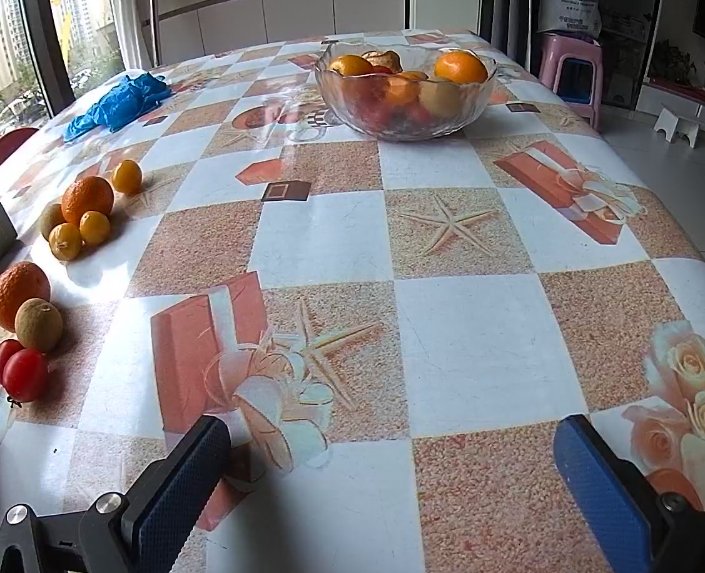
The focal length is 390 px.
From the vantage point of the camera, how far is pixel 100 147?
31.9 cm

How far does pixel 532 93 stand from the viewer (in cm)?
29.4

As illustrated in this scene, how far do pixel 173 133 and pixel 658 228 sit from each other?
371mm

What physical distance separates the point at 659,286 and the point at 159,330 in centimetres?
22.1

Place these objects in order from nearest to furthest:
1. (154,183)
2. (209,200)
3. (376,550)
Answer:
(376,550)
(209,200)
(154,183)

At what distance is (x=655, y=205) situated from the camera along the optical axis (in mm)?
175

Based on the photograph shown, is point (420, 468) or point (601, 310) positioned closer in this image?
point (420, 468)

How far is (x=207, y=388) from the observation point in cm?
12.7

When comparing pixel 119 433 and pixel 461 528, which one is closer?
pixel 461 528

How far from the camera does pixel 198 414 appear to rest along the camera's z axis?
0.394 ft

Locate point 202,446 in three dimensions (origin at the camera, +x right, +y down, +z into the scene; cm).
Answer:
(-4.3, 4.3, 9.4)

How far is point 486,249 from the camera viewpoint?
0.537 ft

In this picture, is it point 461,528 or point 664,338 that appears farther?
point 664,338

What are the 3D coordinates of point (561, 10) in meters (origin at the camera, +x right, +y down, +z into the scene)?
(0.801, -1.153, 1.091)

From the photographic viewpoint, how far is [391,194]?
7.75 inches

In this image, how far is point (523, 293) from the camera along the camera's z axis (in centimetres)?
14.5

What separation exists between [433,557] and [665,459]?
85mm

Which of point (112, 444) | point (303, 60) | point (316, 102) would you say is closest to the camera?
point (112, 444)

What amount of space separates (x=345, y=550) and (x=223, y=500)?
0.04m

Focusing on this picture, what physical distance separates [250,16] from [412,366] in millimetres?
1689

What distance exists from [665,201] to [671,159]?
1.833 feet

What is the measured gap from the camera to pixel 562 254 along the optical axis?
158 millimetres

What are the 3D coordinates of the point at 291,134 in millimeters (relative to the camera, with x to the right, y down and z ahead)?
(-46, -110, 263)
